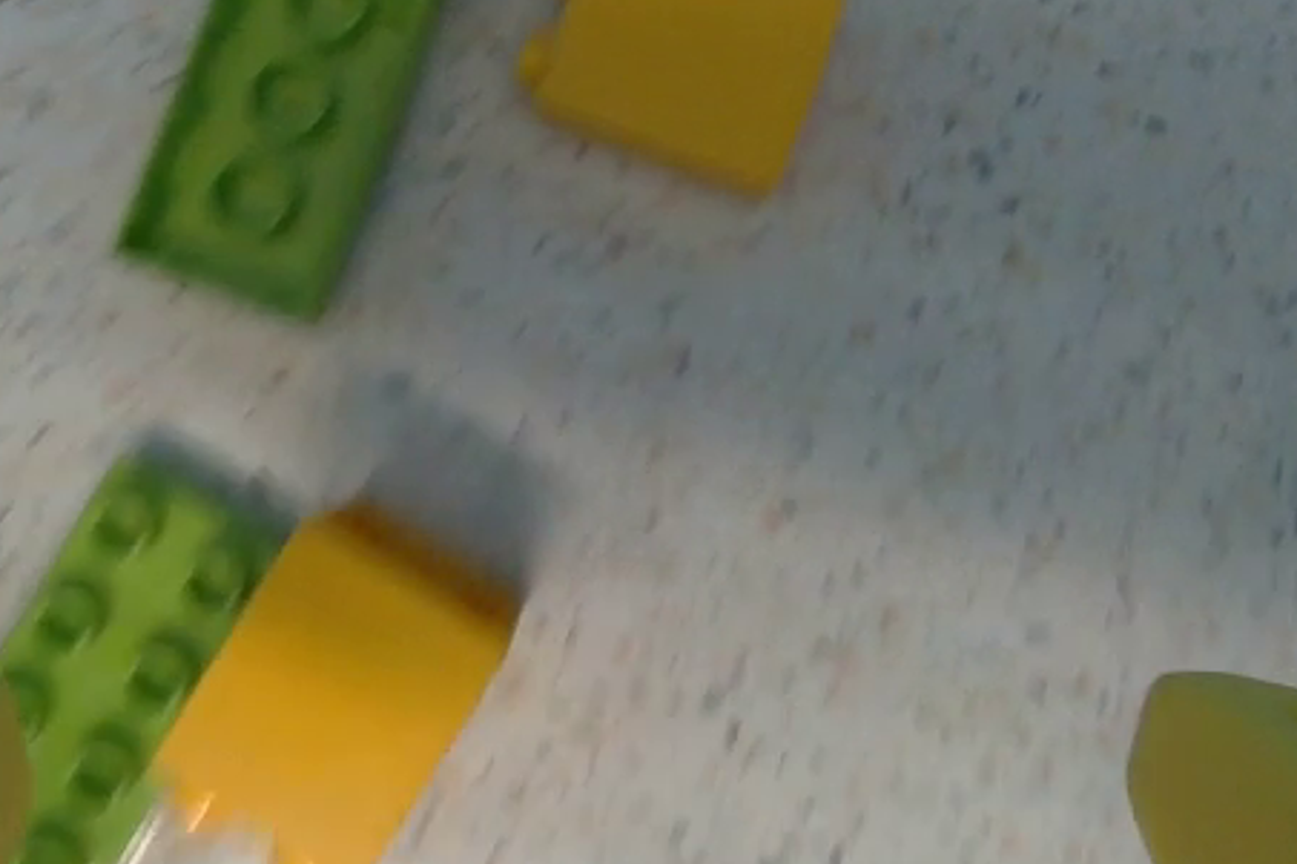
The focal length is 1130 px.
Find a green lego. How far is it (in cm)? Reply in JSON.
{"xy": [302, 73], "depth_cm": 17.2}
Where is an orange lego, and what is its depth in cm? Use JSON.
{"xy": [684, 53], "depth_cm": 16.4}
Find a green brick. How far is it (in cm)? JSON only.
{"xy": [130, 618], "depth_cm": 16.6}
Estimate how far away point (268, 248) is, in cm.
17.1
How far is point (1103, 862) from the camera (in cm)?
16.7
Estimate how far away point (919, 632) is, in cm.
17.1
